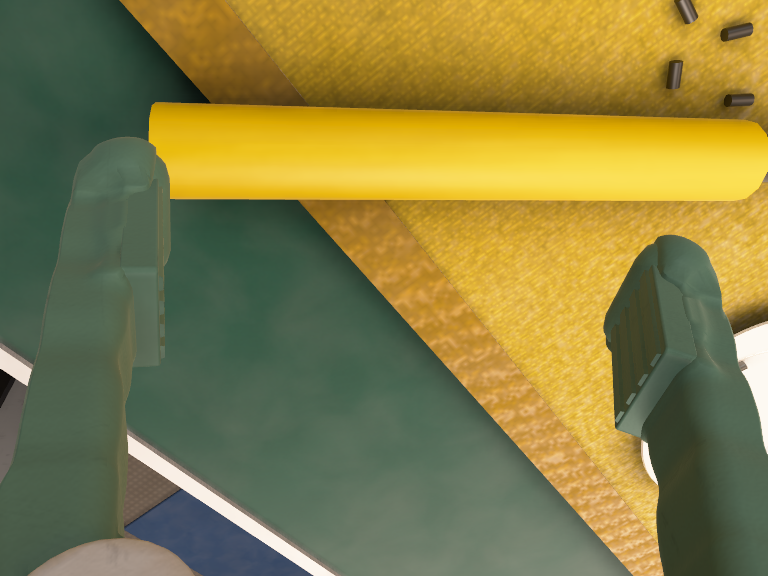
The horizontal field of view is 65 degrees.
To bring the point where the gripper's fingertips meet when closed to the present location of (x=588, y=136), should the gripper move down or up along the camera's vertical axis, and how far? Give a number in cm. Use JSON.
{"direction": "up", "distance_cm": 5.1}

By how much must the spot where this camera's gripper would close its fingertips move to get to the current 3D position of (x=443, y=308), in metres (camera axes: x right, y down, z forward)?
(0.026, 0.021, 0.175)

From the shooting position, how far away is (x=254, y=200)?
27.9cm

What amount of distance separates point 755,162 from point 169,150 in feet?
0.777

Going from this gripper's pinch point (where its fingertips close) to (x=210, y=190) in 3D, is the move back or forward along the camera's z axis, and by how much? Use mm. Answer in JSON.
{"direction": "forward", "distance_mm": 91}

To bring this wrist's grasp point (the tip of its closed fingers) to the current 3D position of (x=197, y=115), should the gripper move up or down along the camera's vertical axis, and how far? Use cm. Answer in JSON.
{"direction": "up", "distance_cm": 5.2}

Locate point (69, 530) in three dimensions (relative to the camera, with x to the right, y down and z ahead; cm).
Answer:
(-3.1, 2.4, 6.0)

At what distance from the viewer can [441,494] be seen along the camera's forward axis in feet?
1.323

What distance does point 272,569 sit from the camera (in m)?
1.559

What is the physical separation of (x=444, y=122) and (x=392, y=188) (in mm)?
32

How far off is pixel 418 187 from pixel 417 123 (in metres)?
0.024

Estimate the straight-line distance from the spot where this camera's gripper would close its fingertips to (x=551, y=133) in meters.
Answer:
0.132

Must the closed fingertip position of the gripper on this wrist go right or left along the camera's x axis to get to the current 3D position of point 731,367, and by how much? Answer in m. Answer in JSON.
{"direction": "right", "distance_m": 0.057}

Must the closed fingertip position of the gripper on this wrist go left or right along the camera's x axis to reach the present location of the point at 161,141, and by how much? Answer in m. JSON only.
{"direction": "left", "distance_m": 0.083}

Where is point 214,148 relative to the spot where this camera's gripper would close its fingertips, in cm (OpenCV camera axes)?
(-6.6, -4.0, 8.1)

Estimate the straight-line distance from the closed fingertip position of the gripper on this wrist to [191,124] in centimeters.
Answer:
11.9

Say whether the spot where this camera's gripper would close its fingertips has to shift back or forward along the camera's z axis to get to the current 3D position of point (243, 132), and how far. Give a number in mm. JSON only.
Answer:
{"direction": "forward", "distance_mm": 83}

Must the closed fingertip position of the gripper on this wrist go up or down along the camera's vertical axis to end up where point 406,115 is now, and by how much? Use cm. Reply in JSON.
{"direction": "up", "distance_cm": 5.7}

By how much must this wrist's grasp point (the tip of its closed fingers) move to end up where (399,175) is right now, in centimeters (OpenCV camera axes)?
(0.1, -3.3, 9.6)

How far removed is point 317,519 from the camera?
397 millimetres
